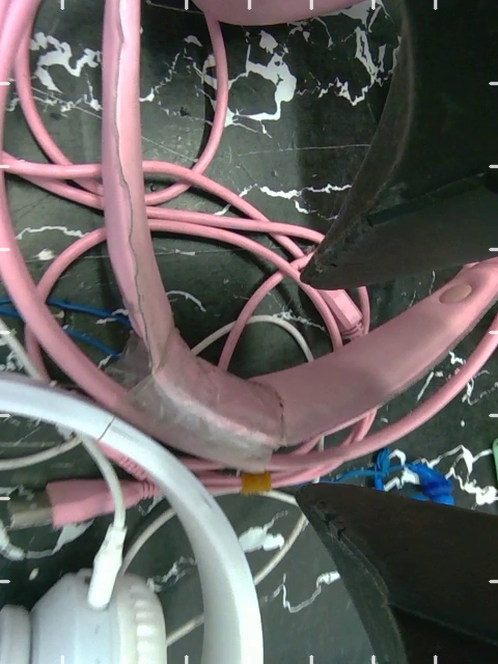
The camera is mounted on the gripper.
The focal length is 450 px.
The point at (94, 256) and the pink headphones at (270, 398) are 7.6 cm apart.
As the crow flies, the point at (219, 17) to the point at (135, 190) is 8.3 cm.
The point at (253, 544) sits 19.1 cm from the camera.
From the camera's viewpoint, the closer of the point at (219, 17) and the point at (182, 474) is the point at (182, 474).
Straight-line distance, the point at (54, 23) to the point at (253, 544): 20.3 cm.
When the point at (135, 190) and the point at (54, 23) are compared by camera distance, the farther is the point at (54, 23).
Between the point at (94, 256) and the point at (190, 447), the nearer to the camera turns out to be the point at (190, 447).
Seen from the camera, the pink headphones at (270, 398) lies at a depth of 14.2 cm.
